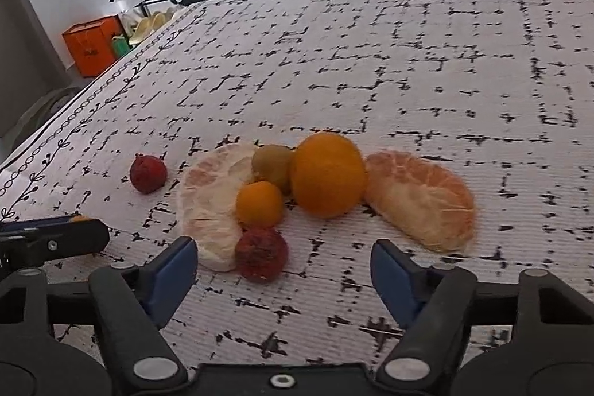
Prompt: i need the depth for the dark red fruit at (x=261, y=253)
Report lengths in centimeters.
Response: Roughly 18.7 cm

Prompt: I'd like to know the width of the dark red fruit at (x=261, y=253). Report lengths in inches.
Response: Roughly 1.0 in

